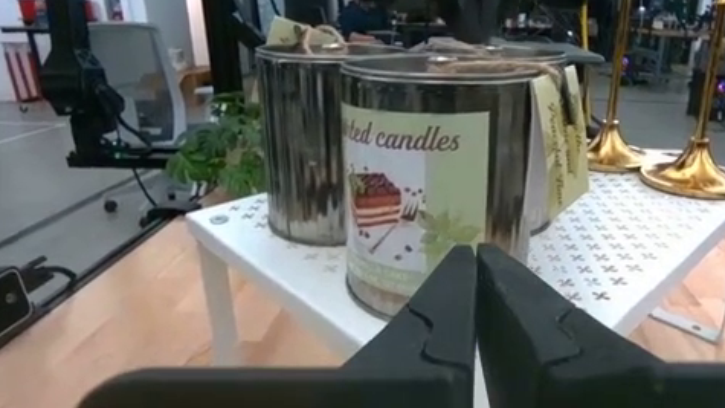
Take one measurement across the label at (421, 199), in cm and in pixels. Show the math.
Actual size: about 5.0 cm
Opposite edges: (347, 199), (486, 199)
Size in pixels = 486 - 347 = 139 px
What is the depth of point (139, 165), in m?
0.798
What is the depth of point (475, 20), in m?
0.338
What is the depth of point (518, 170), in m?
0.167
